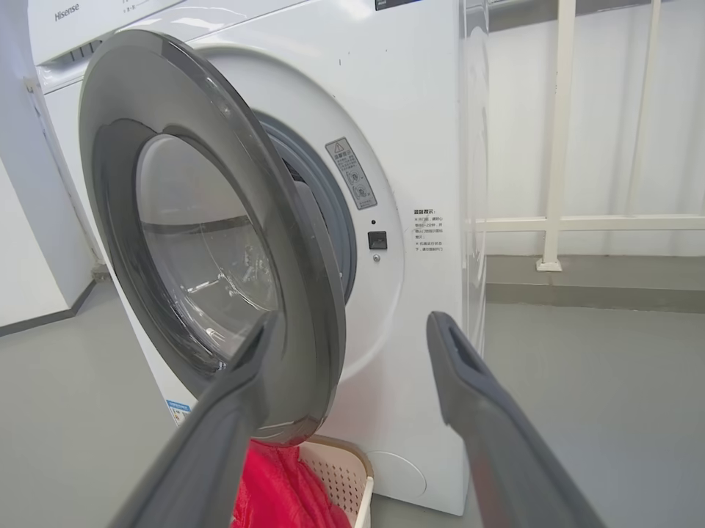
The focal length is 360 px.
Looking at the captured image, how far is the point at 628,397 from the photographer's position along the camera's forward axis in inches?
26.82

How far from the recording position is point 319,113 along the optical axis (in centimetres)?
37.2

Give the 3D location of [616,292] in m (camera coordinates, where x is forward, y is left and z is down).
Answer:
(0.945, -0.694, 0.076)

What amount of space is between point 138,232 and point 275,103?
0.982ft

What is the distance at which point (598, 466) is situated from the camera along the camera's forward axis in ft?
1.815

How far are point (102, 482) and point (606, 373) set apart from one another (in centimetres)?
103.7

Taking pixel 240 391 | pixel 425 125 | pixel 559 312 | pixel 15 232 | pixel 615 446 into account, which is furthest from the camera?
pixel 15 232

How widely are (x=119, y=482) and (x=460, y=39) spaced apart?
881 millimetres

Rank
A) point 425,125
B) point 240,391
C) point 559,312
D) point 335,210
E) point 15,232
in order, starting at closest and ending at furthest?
1. point 240,391
2. point 425,125
3. point 335,210
4. point 559,312
5. point 15,232

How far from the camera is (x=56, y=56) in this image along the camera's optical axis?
0.458 meters

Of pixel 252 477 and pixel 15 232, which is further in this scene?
pixel 15 232

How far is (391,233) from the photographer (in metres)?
0.393

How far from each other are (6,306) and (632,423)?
1990 millimetres

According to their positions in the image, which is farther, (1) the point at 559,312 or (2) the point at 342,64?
(1) the point at 559,312

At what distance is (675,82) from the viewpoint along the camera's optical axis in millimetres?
833

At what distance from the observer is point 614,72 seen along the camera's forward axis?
2.837ft

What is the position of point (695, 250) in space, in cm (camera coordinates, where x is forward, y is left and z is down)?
(97.3, -94.4, -3.7)

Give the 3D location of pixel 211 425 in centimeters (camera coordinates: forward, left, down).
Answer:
(6.7, 2.7, 3.1)

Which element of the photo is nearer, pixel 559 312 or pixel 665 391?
pixel 665 391

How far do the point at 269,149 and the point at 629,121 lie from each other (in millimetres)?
1028

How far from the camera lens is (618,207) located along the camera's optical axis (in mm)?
966

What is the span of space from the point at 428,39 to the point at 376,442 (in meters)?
0.476

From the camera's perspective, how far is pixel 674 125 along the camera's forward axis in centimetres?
86.5
